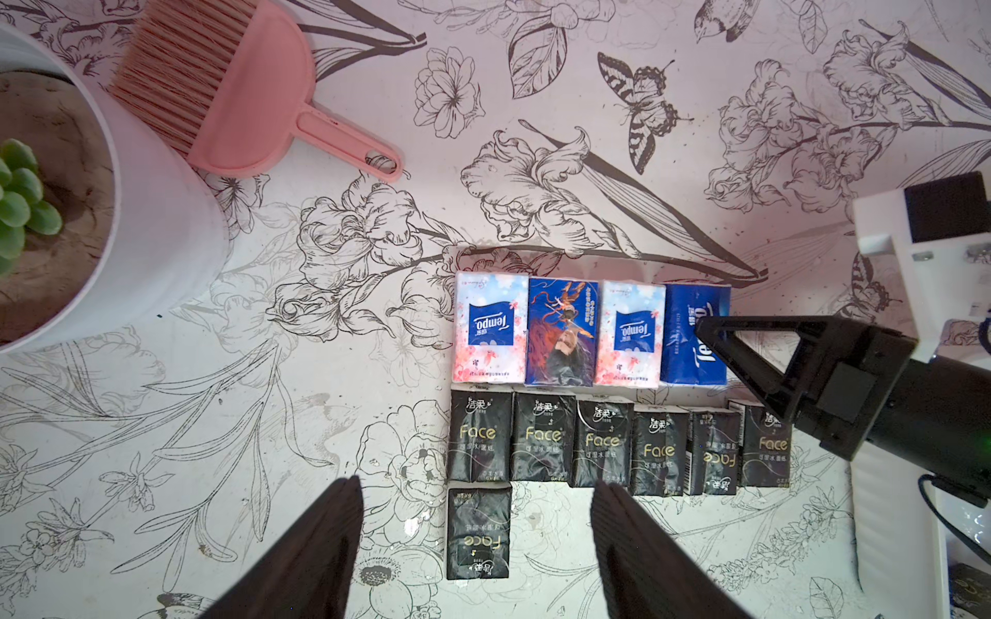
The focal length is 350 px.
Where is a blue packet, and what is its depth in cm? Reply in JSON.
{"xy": [689, 364], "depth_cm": 25.7}
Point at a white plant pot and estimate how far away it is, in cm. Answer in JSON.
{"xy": [160, 263], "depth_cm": 17.1}
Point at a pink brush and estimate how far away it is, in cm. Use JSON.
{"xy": [214, 78], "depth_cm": 24.6}
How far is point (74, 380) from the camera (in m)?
0.239
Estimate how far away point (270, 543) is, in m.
0.256
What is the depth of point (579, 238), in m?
0.284
